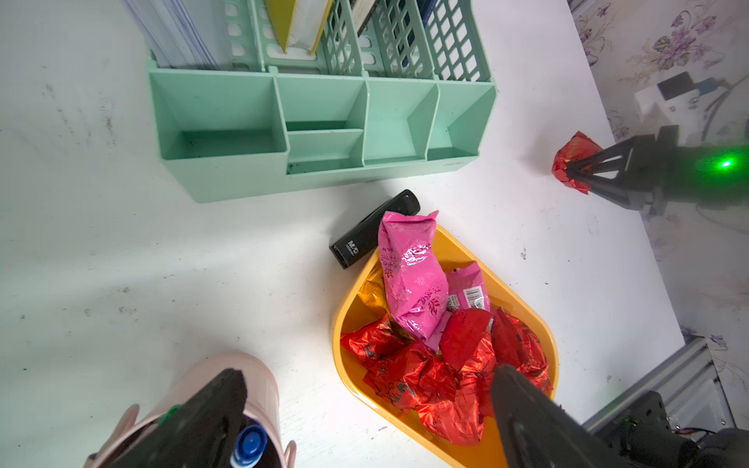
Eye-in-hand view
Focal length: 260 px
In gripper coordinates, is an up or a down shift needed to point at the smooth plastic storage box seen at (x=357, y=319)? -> Down.
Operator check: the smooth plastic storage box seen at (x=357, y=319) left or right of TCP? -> Left.
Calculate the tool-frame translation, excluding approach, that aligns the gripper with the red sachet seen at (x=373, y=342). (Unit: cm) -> 0.2 cm to the right, 10.9 cm down.
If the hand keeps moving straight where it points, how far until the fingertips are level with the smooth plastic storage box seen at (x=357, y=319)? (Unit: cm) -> About 13.6 cm.
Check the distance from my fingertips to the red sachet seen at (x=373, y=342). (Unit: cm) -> About 15.7 cm.
